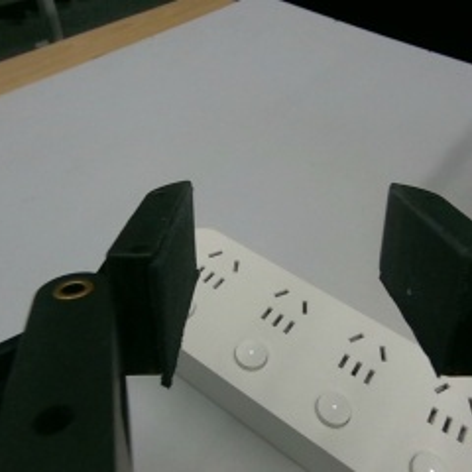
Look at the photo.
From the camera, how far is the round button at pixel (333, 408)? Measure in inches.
approximately 7.0 inches
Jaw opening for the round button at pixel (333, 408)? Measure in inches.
approximately 0.5 inches
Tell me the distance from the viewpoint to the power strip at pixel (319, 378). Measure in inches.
approximately 7.4 inches
